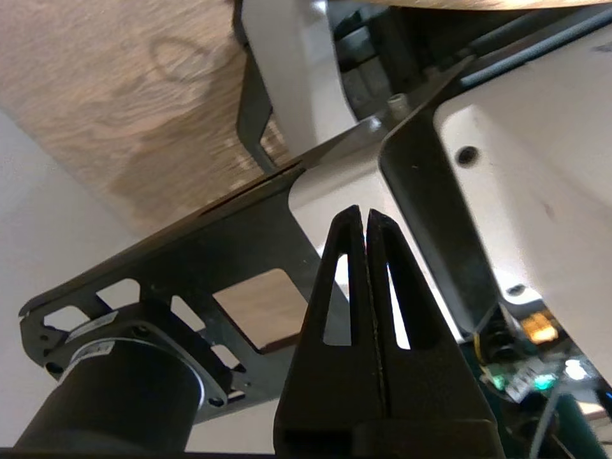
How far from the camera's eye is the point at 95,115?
814 mm

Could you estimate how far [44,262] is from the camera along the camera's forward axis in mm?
756

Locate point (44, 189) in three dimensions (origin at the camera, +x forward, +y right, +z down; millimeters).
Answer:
(828, -501, -78)

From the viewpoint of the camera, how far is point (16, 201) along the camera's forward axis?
2.462 ft

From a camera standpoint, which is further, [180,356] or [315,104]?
[315,104]

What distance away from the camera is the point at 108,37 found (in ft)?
2.35

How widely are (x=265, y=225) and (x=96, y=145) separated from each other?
2.461 ft

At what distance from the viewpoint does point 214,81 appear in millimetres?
758

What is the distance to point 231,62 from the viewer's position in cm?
73.1

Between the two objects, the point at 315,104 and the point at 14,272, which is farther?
the point at 14,272

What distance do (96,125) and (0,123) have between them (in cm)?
16.0

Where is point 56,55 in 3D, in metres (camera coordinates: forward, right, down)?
(0.738, -0.426, -0.298)

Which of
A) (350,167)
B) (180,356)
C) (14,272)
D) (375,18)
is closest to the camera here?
(350,167)

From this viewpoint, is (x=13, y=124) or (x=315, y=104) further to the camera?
(x=13, y=124)

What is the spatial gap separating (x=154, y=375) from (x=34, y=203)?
26.87 inches

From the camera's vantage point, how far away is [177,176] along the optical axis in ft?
2.98

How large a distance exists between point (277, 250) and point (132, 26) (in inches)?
24.80

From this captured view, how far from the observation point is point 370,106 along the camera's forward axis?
0.53 meters

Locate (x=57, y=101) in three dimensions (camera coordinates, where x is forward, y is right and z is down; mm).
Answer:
(797, -459, -236)

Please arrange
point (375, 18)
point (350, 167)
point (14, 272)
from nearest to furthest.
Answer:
point (350, 167) → point (375, 18) → point (14, 272)

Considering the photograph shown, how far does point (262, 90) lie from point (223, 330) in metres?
0.31

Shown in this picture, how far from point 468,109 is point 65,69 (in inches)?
30.39

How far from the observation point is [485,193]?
22.8cm
